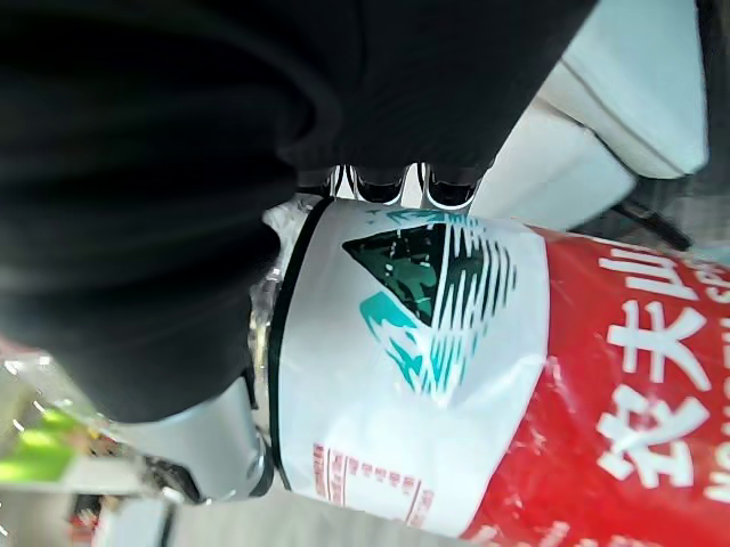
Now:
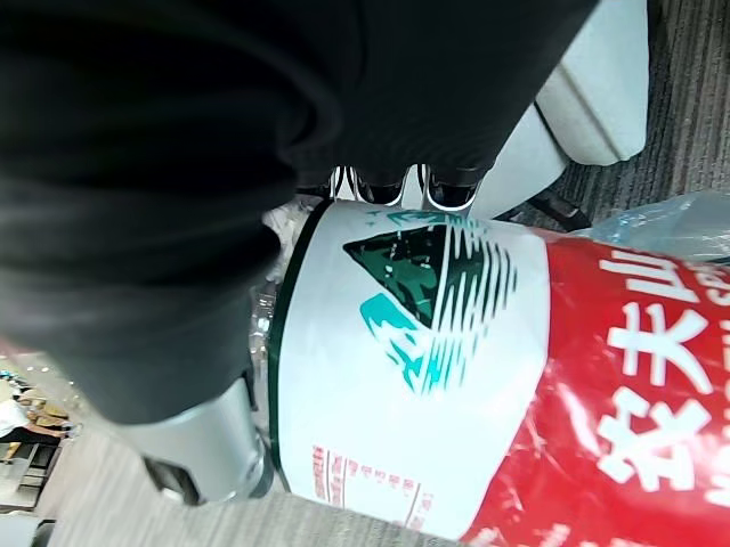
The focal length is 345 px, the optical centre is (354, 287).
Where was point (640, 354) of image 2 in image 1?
moved
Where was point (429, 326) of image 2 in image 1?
moved
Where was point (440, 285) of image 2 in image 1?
moved
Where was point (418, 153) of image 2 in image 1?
on the gripper
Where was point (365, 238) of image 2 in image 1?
moved
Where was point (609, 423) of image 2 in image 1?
moved
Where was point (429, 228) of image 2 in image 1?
on the gripper
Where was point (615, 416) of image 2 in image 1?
moved
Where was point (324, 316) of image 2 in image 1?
moved
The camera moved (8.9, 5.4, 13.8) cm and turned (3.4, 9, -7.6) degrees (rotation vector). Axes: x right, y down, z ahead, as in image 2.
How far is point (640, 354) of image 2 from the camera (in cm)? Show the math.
In image 1: it moved, so can't triangulate
Estimated depth ~ 7.6 cm
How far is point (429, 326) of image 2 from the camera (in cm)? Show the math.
In image 1: it moved, so can't triangulate
Estimated depth ~ 8.0 cm
